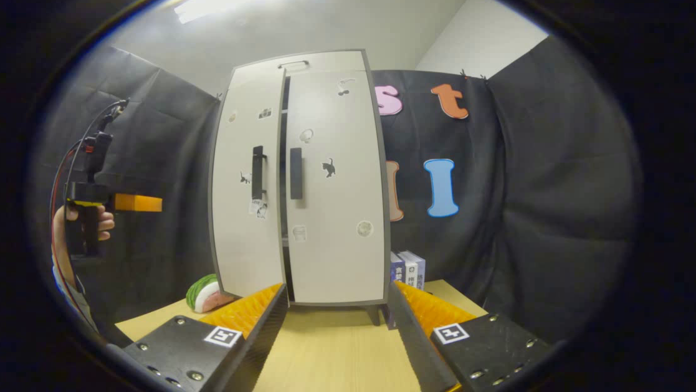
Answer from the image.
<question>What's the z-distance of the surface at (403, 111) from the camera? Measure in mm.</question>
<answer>944 mm</answer>
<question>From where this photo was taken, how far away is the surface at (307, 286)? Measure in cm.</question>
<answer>48.0 cm</answer>
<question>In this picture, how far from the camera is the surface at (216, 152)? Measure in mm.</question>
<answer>527 mm</answer>
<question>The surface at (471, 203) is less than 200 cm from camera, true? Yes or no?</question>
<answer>yes</answer>
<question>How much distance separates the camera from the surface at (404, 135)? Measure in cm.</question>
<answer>93.7 cm</answer>
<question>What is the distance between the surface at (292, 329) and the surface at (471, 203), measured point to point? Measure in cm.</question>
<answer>98.6 cm</answer>
